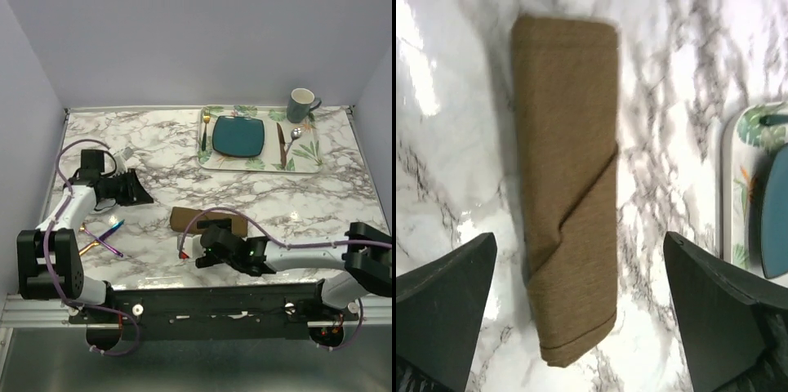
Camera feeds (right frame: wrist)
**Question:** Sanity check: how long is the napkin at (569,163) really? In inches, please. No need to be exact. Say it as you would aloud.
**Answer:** ten inches

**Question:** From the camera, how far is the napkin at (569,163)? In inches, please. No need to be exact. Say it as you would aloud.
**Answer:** nine inches

